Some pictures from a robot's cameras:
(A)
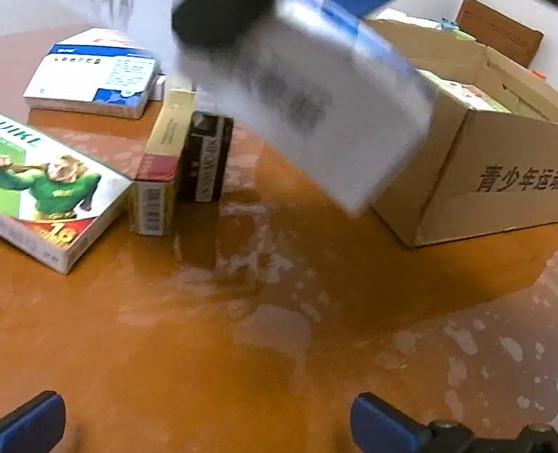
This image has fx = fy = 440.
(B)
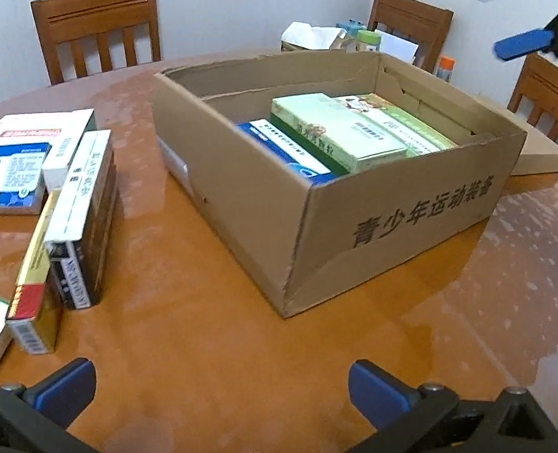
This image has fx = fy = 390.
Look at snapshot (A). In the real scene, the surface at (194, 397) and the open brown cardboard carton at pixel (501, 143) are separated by 24.6 centimeters, point to point.
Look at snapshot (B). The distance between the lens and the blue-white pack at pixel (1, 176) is 30.7 centimeters.
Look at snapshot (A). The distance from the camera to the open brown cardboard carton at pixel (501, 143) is 26.5 centimeters.
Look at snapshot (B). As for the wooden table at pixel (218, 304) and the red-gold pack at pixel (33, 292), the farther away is the wooden table.
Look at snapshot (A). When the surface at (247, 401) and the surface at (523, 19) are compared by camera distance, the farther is the surface at (523, 19).
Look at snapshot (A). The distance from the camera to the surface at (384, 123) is 10.4 centimeters.
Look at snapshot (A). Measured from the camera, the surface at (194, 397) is 18.0 centimeters away.
